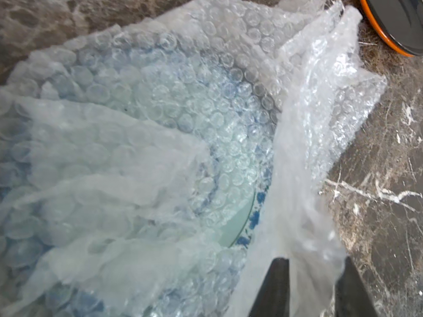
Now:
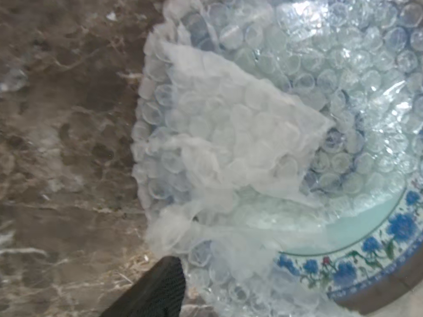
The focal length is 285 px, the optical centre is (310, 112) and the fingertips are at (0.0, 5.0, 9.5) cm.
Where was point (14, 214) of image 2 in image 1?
out of view
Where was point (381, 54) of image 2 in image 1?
[221, 101]
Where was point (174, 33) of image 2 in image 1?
[37, 91]
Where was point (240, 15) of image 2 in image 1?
[103, 75]
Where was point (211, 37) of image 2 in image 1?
[76, 94]
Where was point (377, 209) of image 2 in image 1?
[240, 213]
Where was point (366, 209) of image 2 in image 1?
[232, 216]
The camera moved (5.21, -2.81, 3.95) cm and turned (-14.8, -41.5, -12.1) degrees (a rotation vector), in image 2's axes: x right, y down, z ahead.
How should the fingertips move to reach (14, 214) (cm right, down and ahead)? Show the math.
In image 1: out of view, so can't triangulate
Depth by eye ≈ 13.7 cm
Right of the camera ≈ -14.3 cm
Down from the camera ≈ 4.6 cm
Offset = (right, down, depth) - fingertips = (-14.3, 4.6, 13.7) - (0.0, 5.0, 9.5) = (-14.3, -0.4, 4.2) cm
Is that point where the fingertips would close? no
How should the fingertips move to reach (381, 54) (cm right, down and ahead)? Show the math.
In image 1: (221, 101)
Lens distortion: small
Corrected for the turn = (221, 101) rotated by (14.8, 41.5, 12.1) degrees = (453, 23)
Parallax in x = 453 - 381 = 72 px
Pixels from centre = 453 - 310 = 143 px
Depth = (focal length * move right - pixels from centre * move ahead) / parallax = (285 * 5.21 - 143 * 3.95) / 72 = (1484.85 - 564.85) / 72 = 920 / 72 = 12.8 cm
Right of the camera ≈ 3.2 cm
Down from the camera ≈ -2.4 cm
Offset = (right, down, depth) - fingertips = (3.2, -2.4, 12.8) - (0.0, 5.0, 9.5) = (3.2, -7.4, 3.3) cm
Is that point where the fingertips would close? no
